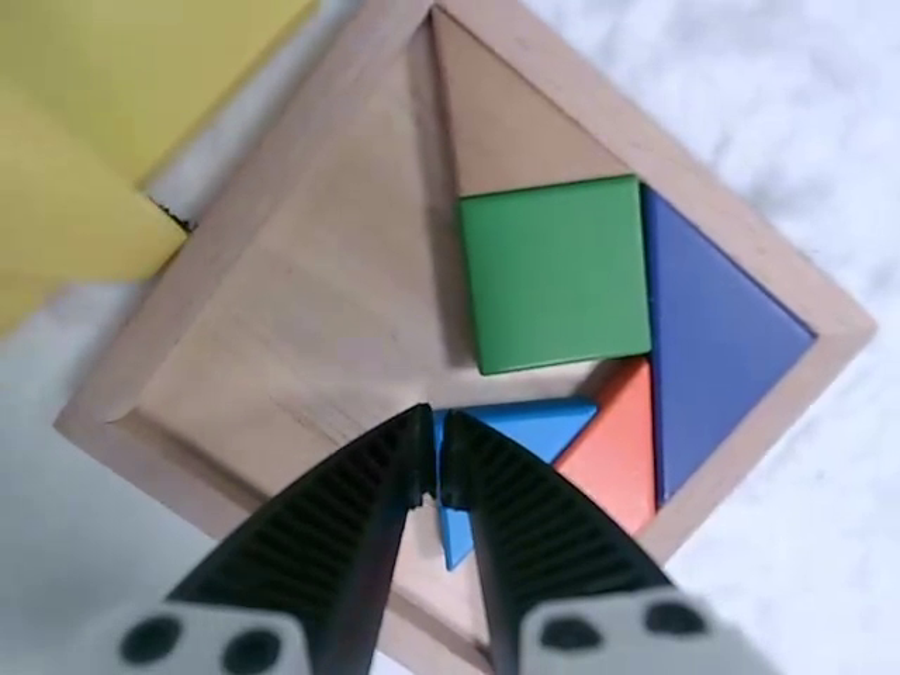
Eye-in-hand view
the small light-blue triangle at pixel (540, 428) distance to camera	5.1 inches.
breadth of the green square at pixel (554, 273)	1.4 inches.
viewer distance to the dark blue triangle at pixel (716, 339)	5.0 inches.
